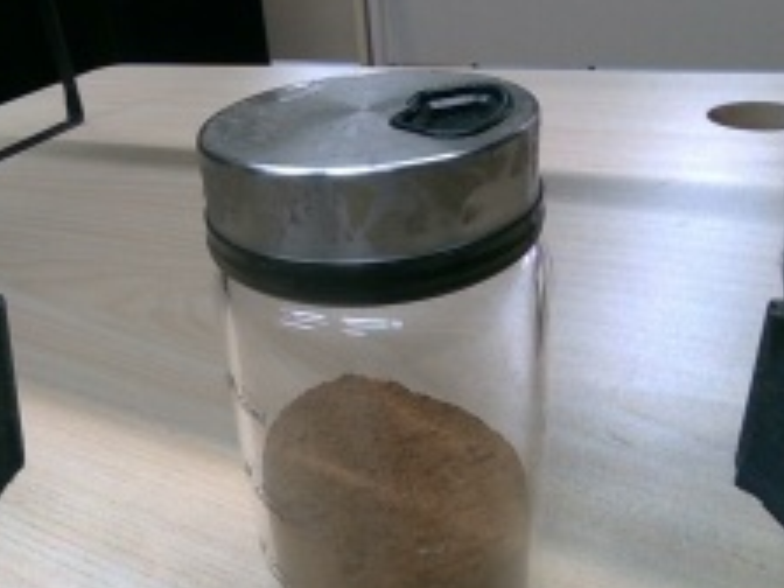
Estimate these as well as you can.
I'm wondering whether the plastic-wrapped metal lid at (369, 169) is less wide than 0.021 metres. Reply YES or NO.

NO

